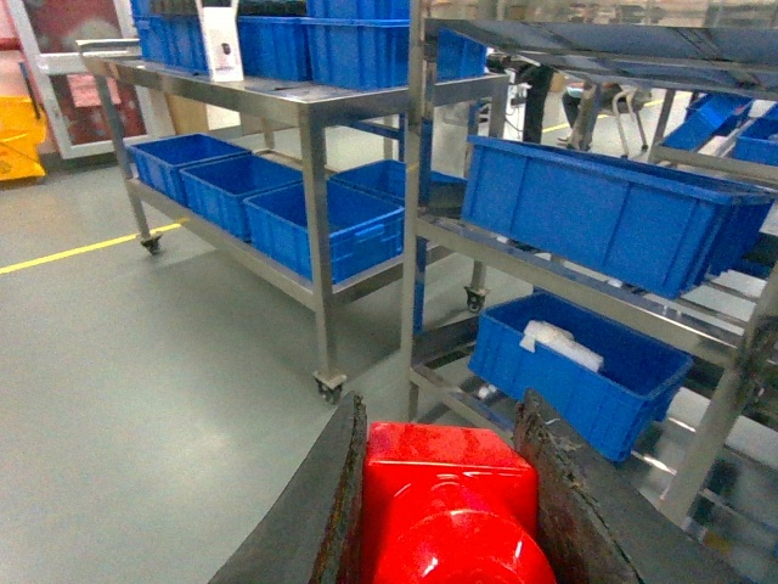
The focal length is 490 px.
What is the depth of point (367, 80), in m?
1.312
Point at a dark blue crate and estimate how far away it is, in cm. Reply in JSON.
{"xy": [366, 224], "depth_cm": 139.5}
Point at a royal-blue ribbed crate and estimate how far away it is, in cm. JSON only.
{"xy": [658, 228], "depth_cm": 76.7}
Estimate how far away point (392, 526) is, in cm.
7.8
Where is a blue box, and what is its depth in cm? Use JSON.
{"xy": [274, 43], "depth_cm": 148.9}
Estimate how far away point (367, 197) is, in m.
1.618
